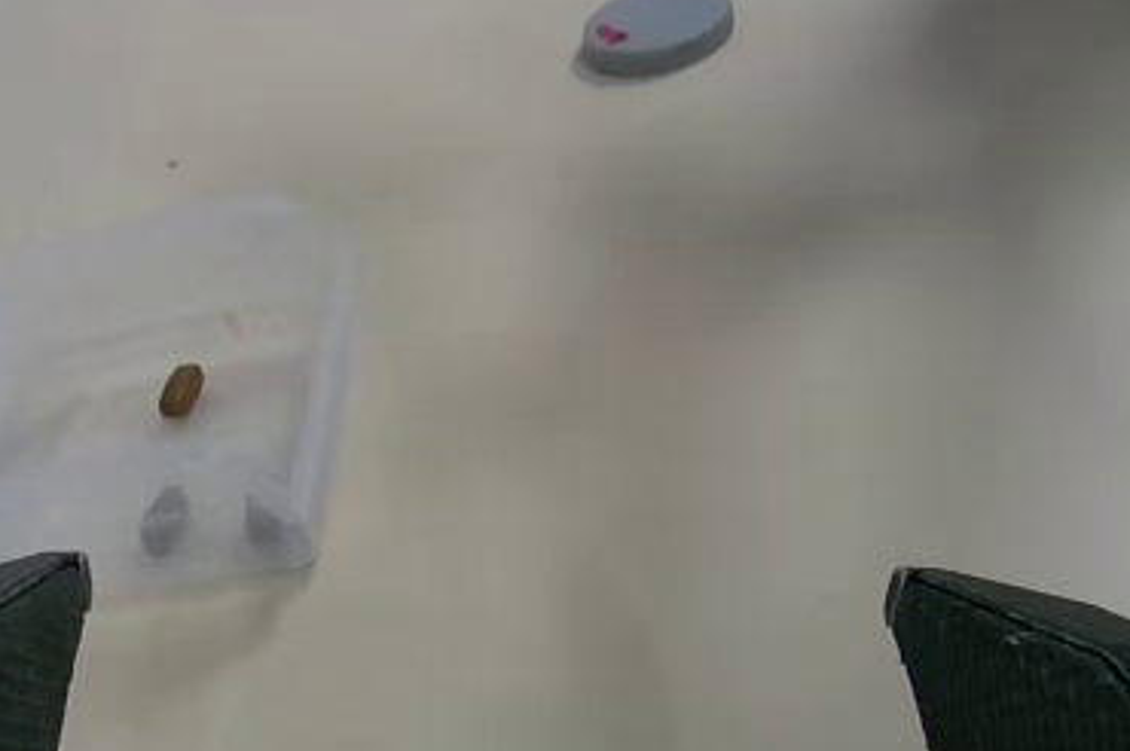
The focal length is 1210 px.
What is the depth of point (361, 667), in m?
0.252
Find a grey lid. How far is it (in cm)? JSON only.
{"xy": [658, 32], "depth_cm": 40.1}
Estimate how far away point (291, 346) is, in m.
0.342
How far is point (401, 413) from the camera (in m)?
0.306
